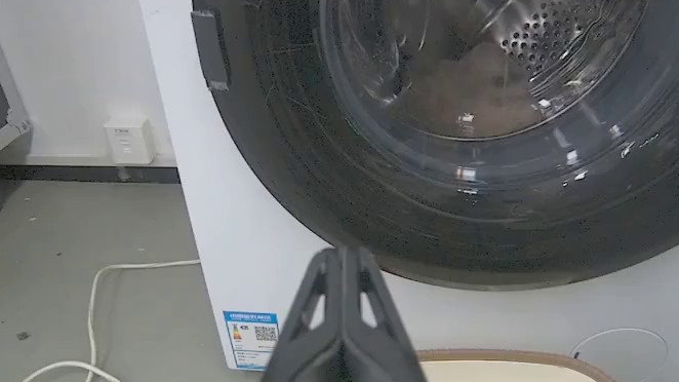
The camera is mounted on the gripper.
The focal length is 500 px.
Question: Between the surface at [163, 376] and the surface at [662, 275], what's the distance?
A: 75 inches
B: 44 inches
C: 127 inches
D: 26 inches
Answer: D

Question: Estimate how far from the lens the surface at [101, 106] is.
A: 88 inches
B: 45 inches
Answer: B

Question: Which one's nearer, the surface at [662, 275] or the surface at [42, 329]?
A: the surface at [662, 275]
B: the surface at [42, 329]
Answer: A

